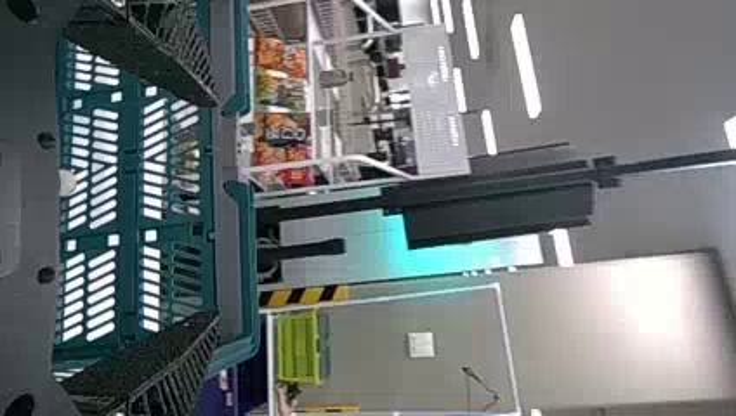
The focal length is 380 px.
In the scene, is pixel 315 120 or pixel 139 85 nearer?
pixel 139 85

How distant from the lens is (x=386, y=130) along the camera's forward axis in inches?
358.21

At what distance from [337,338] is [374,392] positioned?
33.9cm

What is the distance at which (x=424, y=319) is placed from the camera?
6.702ft

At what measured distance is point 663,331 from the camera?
185.5 cm

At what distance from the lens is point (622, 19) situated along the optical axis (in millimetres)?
2481

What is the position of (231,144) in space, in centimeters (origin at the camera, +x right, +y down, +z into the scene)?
(-15.6, -6.8, 41.4)

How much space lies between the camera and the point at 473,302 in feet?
6.66

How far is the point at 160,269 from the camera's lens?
406 mm

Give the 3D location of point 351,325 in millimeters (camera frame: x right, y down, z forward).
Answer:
(-123, 660, 2094)

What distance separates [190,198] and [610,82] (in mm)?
3080

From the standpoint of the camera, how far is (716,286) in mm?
1871

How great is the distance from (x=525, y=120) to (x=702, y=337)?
314.5 cm

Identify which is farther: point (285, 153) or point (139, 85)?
point (285, 153)

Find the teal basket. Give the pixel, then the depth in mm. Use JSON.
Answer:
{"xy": [134, 217], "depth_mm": 415}

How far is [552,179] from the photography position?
1.34 meters

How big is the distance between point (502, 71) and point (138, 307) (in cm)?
562.4

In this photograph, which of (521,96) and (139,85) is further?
(521,96)
